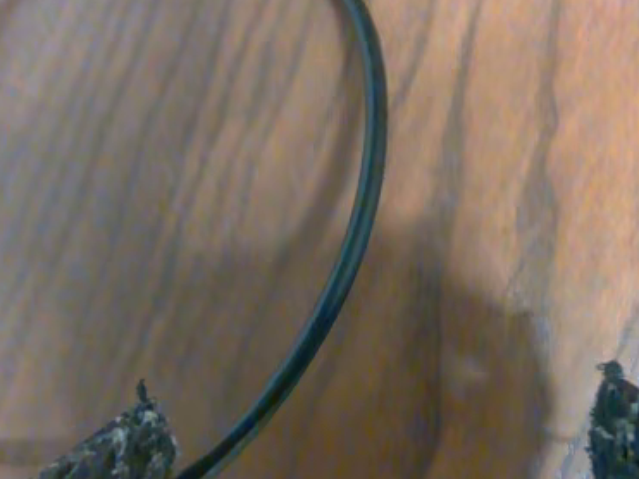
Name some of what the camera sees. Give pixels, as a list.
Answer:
- cable [367,136]

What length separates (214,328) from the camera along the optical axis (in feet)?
0.398

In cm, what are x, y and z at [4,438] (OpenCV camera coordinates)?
(-6.9, 4.4, 12.8)

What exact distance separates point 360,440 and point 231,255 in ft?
0.154

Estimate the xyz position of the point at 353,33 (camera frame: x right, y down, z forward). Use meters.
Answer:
(0.008, -0.047, 0.126)

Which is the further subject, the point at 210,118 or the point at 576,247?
the point at 210,118

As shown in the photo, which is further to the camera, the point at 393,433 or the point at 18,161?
the point at 18,161

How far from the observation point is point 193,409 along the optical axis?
0.119 m

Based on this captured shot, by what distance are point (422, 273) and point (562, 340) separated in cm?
3.0

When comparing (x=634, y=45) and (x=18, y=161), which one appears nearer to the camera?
(x=634, y=45)

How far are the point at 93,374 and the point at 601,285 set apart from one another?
0.108 m

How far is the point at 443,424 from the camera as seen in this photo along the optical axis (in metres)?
0.107

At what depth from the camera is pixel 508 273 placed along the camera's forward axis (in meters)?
0.110

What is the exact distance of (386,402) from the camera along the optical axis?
0.111 m

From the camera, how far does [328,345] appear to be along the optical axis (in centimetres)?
11.5

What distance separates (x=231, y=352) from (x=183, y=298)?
0.016 metres

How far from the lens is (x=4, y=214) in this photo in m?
0.138

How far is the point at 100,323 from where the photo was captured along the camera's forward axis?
0.127 m
